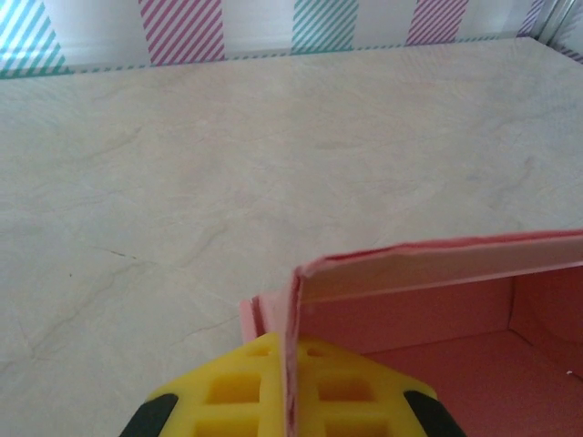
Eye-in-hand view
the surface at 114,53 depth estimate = 398 mm.
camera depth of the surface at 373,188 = 280 mm.
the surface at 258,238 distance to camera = 238 mm.
